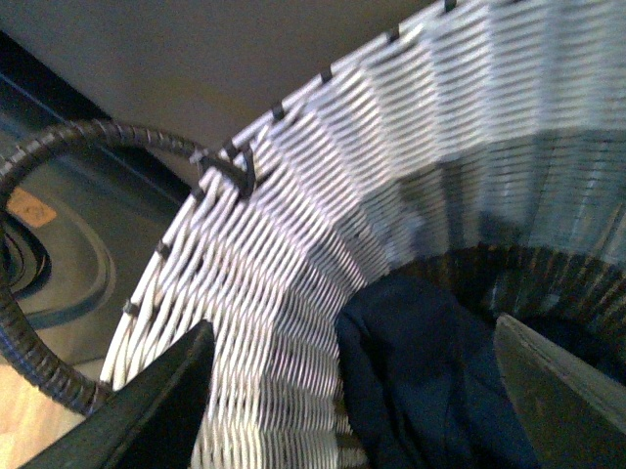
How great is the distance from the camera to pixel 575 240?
1.222ft

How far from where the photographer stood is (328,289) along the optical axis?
0.35m

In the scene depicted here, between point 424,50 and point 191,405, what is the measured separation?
8.83 inches

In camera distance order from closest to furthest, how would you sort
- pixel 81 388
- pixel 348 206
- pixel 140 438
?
pixel 140 438, pixel 81 388, pixel 348 206

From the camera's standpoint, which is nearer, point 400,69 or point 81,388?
point 81,388

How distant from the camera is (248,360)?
0.855 ft

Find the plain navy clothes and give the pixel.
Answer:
(422, 382)

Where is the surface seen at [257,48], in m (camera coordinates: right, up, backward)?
(-0.036, 0.122, -0.248)

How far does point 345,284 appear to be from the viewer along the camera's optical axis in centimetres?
37.1

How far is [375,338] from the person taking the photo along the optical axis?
37.1cm

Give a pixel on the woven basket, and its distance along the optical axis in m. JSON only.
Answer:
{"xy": [324, 225], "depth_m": 0.305}

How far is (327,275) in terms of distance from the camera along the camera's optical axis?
340 millimetres

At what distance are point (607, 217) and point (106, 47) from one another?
0.41 m

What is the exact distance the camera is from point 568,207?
346 millimetres

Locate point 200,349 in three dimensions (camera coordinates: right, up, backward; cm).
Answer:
(-2.7, -2.6, -9.1)

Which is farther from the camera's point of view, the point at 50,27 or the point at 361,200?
the point at 361,200

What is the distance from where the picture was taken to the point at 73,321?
567 mm

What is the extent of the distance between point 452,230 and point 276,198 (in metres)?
0.20

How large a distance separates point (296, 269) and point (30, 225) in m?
0.26
